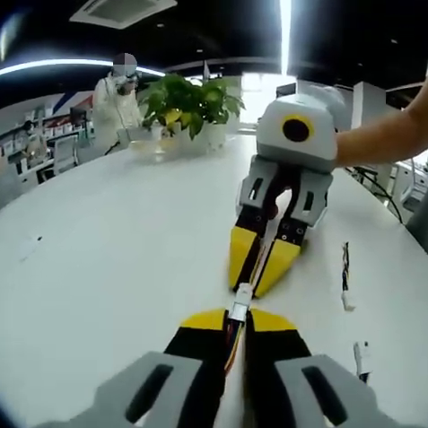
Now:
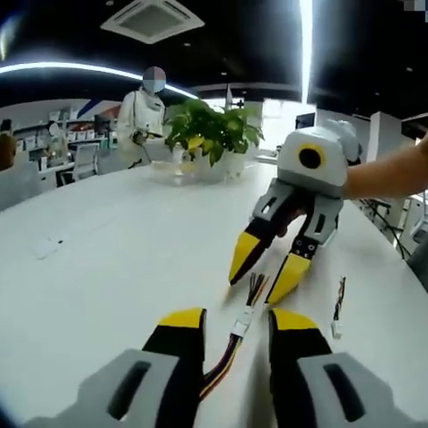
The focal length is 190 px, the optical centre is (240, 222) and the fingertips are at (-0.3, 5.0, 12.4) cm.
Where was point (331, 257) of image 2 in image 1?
[326, 227]
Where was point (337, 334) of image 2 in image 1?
[349, 306]
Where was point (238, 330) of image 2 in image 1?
[237, 314]
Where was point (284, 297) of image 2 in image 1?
[276, 283]
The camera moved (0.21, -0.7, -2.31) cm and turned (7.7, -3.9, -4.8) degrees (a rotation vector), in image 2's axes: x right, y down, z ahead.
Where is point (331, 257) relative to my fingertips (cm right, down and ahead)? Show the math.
Same point in image 1: (326, 227)
Lens distortion: too large to triangulate
Depth by eye ~ 26.5 cm
Right of the camera ~ 14.1 cm
Down from the camera ~ 5.3 cm
From the fingertips = (right, down, depth) - fingertips = (14.1, 5.3, 26.5) - (-0.3, 5.0, 12.4) = (14.4, 0.3, 14.1) cm
Between the fingers? no
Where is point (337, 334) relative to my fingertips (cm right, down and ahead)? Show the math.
Same point in image 1: (349, 306)
Lens distortion: too large to triangulate
Depth by eye ~ 13.3 cm
Right of the camera ~ 8.8 cm
Down from the camera ~ 10.1 cm
From the fingertips = (right, down, depth) - fingertips = (8.8, 10.1, 13.3) - (-0.3, 5.0, 12.4) = (9.1, 5.1, 0.9) cm
Between the fingers? no
